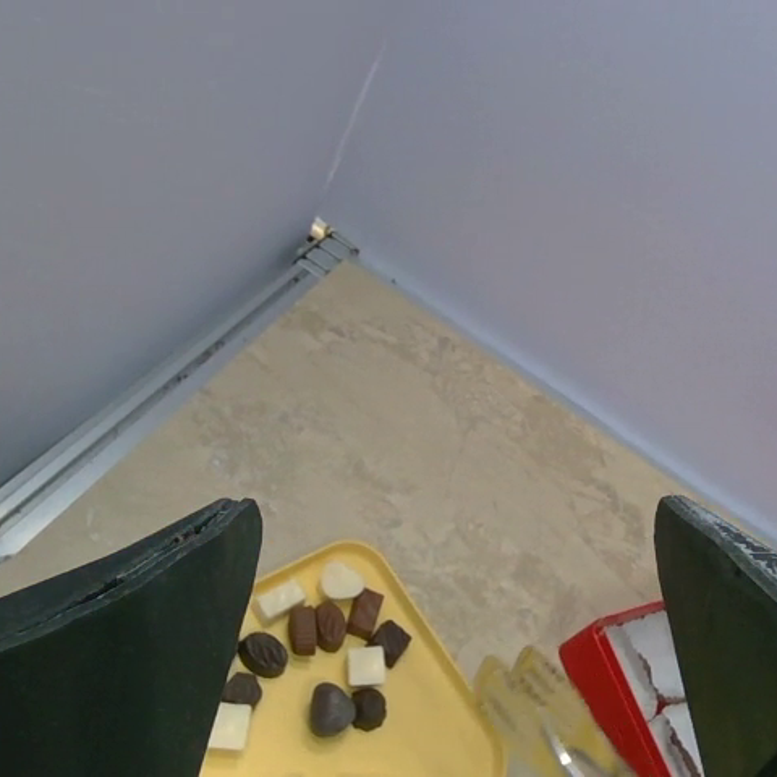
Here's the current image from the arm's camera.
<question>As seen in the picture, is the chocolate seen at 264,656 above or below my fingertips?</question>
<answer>below</answer>
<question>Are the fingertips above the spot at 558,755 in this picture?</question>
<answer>yes</answer>
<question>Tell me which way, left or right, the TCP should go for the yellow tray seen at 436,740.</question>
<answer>left</answer>
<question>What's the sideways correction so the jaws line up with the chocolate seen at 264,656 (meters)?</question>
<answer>left by 0.147</answer>
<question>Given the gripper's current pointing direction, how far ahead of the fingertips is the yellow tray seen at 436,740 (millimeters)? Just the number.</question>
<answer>73</answer>
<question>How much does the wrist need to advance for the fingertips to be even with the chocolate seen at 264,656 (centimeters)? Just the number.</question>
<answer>10.7</answer>
